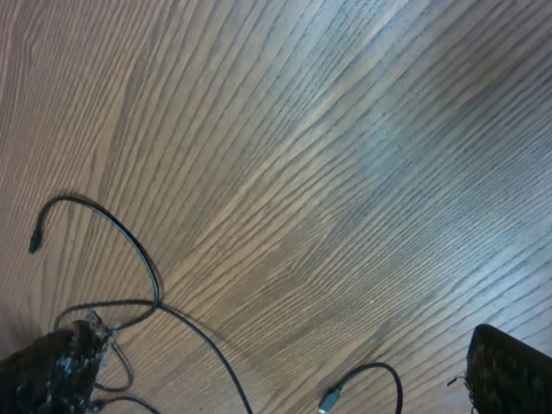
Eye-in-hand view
the camera and the point at x=328, y=305 more than 500 millimeters apart? (yes/no) Answer: No.
Please tell me whether the point at x=381, y=338 or the point at x=375, y=146 is farther from the camera. Answer: point at x=381, y=338
Guess how far the point at x=35, y=85 is from the lens. Measure in mm. Roughly is fine. Answer: 323
The point at x=35, y=85 from the point at x=328, y=305, distance? Measure in mm. Roughly is fine. Answer: 315
How far is the point at x=184, y=297 from where the picture was taken? Measure in mm. Roughly is fine. Answer: 377
The point at x=320, y=93 — depth? Measure in mm. Roughly is fine. Answer: 246
Tell me the distance between the point at x=503, y=108 and the point at x=320, y=93. Measure in mm. Roughly is fine. Answer: 111
